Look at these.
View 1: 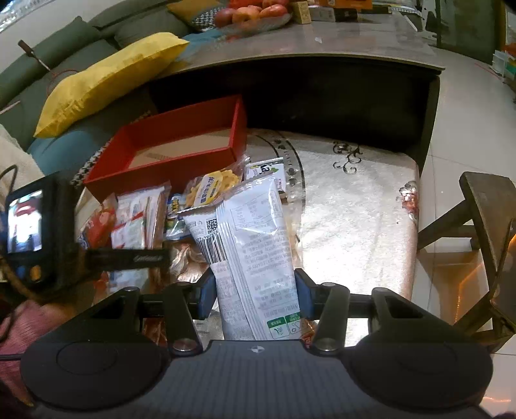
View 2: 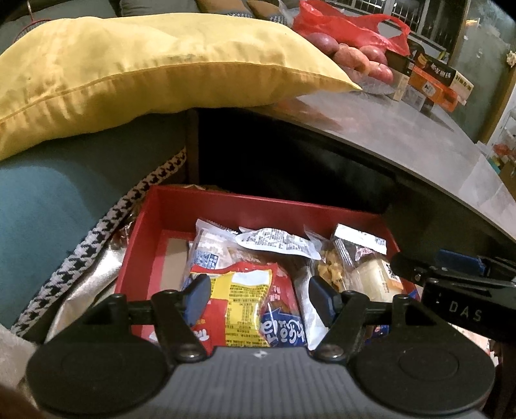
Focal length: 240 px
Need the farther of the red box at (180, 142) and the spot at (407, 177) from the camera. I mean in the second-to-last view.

The red box at (180, 142).

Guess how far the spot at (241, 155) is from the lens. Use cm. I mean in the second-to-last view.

Looks like 36.6 centimetres.

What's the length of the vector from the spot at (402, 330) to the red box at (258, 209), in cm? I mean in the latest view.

That's roughly 21.2 centimetres.

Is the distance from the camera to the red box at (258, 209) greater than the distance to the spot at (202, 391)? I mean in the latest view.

Yep.

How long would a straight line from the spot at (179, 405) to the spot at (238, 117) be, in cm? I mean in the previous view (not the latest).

About 38.2 centimetres, straight-line.

